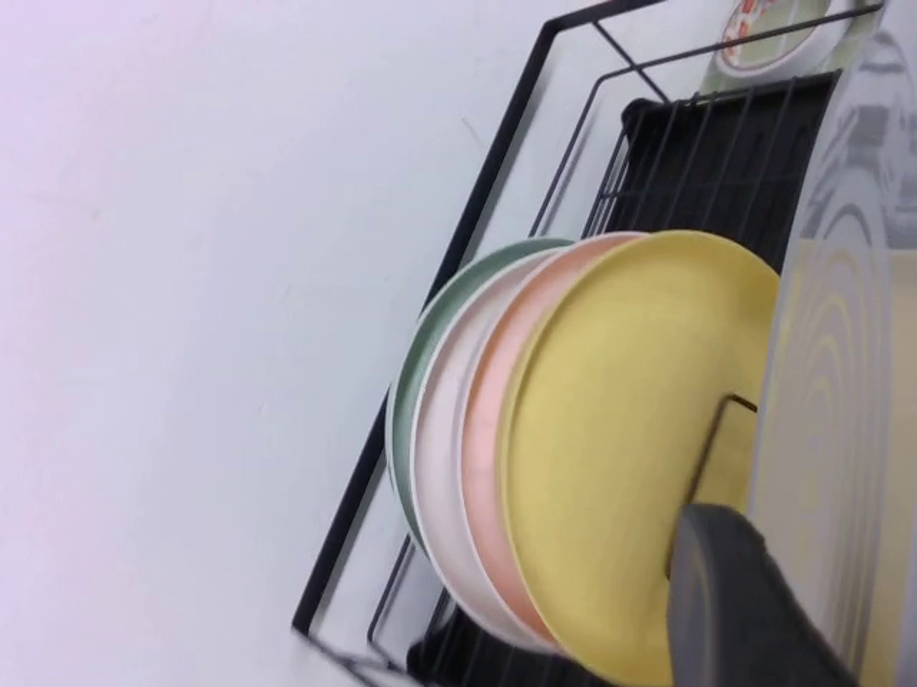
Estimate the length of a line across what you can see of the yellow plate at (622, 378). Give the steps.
True size ≈ 18.0 cm
Edges: (557, 640), (683, 231)
Apparent size = √((683 - 557)² + (640 - 231)²) = 428 px
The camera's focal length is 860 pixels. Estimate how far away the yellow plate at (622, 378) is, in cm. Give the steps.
Depth = focal length × true size / apparent size = 860 × 18.0 / 428 = 36.2 cm
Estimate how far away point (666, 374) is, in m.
0.391
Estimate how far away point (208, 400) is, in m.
0.489
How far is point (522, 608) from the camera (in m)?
0.374
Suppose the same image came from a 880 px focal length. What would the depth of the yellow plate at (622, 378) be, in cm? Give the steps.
Depth = focal length × true size / apparent size = 880 × 18.0 / 428 = 37.0 cm
